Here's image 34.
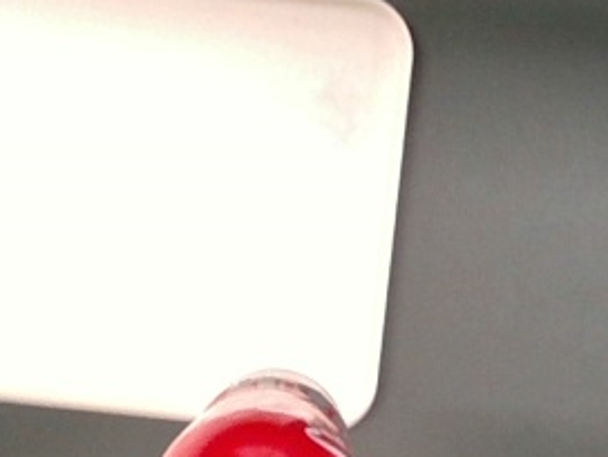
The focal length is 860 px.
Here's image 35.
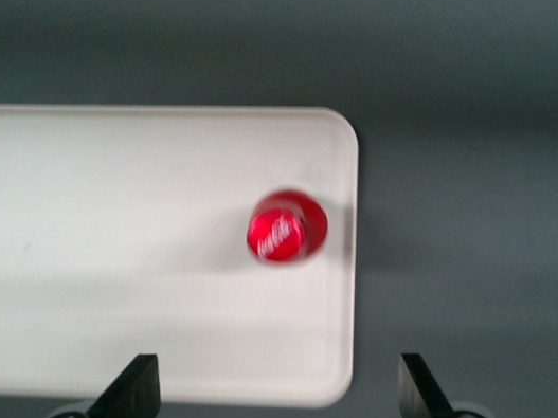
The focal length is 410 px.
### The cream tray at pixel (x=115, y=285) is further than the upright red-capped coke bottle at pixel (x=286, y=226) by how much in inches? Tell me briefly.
Approximately 7.6 inches.

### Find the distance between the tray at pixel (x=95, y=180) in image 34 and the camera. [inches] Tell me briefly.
The tray at pixel (x=95, y=180) in image 34 sits about 20.9 inches away.

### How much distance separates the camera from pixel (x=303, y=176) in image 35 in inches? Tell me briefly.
Roughly 14.4 inches.

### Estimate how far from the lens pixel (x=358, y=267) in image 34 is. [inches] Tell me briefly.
Roughly 21.0 inches from the viewpoint.

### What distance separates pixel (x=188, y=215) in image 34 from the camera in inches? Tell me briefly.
The depth is 21.0 inches.

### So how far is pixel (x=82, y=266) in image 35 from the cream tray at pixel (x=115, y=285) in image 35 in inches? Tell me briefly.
approx 1.4 inches

